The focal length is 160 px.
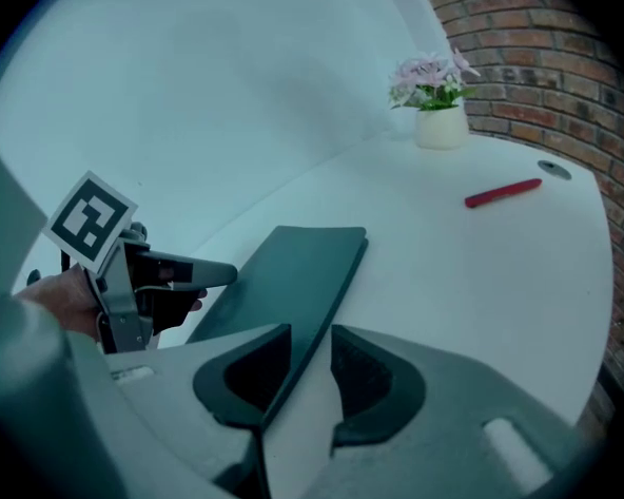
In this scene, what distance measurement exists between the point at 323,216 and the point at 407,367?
0.216 m

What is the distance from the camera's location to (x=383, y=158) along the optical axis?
0.991ft

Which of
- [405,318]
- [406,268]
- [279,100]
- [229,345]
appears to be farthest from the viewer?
[279,100]

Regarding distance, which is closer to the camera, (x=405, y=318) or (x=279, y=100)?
(x=405, y=318)

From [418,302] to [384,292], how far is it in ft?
0.094

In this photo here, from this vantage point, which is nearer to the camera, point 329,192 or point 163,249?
point 329,192

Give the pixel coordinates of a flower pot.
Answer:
[441,122]

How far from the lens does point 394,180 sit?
0.739ft

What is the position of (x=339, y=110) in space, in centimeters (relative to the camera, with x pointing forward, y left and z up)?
(39.1, -8.8, 42.9)

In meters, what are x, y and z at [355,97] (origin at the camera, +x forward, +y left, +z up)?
(0.381, -0.142, 0.486)

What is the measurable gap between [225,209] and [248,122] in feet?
0.826

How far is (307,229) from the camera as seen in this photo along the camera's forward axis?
202 millimetres

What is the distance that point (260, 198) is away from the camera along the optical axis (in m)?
0.451

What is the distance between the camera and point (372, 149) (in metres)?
0.370

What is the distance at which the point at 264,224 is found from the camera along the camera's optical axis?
1.052 ft

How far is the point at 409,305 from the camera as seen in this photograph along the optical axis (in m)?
0.107

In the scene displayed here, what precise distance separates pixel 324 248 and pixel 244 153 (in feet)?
1.268

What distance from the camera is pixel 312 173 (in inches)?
16.44
